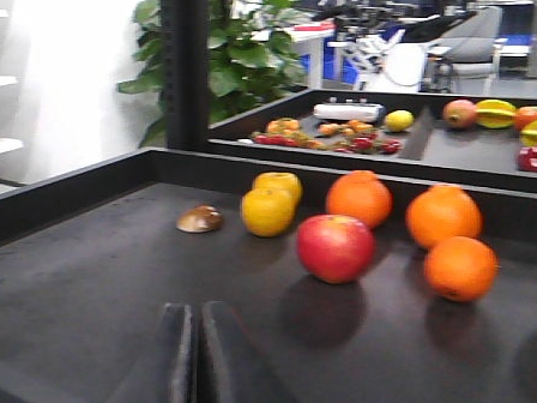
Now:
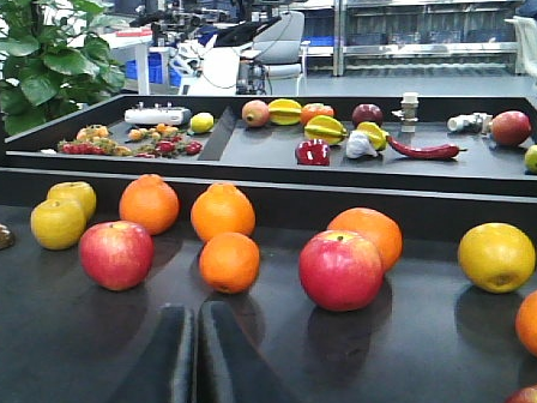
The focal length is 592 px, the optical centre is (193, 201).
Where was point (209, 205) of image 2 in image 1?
[430, 207]
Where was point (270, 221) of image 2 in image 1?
[495, 230]
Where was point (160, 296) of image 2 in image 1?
[378, 295]
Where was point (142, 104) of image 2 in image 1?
[333, 100]
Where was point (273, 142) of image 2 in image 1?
[482, 145]
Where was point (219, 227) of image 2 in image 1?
[441, 230]
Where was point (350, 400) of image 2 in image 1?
out of view
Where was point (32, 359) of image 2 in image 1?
[259, 338]
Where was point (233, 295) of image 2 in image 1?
[461, 303]
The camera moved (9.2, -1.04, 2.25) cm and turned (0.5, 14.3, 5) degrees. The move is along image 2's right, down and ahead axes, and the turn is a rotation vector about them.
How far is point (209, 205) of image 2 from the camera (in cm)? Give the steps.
Same point in image 1: (430, 207)
Lens distortion: small
Without the rotation = (430, 207) rotated by (-0.5, -14.3, -5) degrees = (271, 198)
Parallax in x = 271 - 209 = 62 px
Pixels from centre = 271 - 193 = 78 px
Depth = (focal length · move right - pixels from centre · move ahead) / parallax = (592 · 9.2 - 78 · 2.25) / 62 = (5446.4 - 175.5) / 62 = 5270.9 / 62 = 85.0 cm
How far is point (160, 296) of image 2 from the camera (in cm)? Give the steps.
Same point in image 1: (378, 295)
Lens distortion: small
Without the rotation = (378, 295) rotated by (-0.5, -14.3, -5) degrees = (232, 286)
Parallax in x = 232 - 160 = 72 px
Pixels from centre = 232 - 193 = 39 px
Depth = (focal length · move right - pixels from centre · move ahead) / parallax = (592 · 9.2 - 39 · 2.25) / 72 = (5446.4 - 87.75) / 72 = 5358.65 / 72 = 74.4 cm
